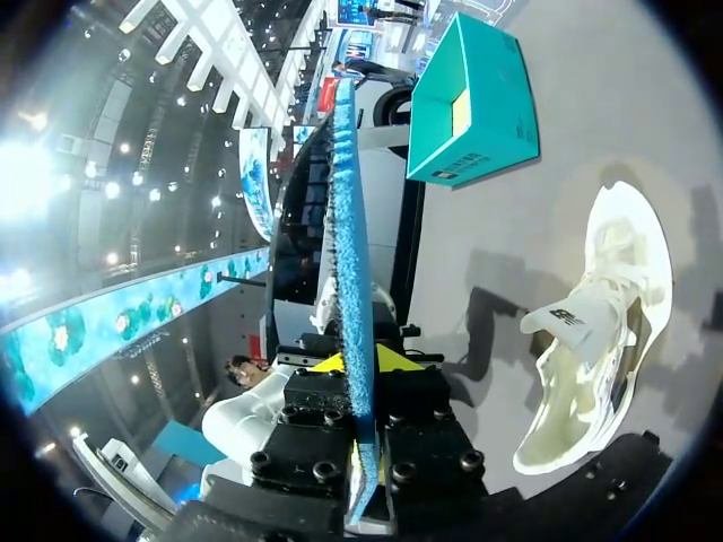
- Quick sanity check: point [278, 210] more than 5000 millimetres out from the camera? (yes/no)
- No
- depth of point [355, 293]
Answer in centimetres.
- 6.5 centimetres
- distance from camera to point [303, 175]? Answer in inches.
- 101.6 inches
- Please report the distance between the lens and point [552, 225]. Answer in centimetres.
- 26.9 centimetres
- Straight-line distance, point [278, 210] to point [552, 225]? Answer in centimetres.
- 256.7 centimetres
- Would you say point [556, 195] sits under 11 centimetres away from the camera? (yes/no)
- No
